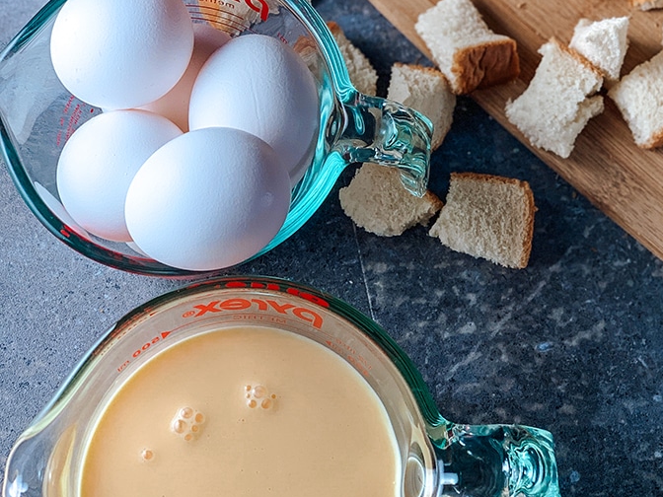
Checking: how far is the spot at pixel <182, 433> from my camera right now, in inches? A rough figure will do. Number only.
20
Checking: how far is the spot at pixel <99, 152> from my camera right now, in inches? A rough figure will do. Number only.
20
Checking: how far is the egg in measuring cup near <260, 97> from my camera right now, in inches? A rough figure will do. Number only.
20
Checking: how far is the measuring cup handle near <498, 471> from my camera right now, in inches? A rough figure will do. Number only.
20
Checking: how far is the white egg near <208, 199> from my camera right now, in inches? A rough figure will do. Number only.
19
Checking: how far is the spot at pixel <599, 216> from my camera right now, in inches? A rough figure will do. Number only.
23
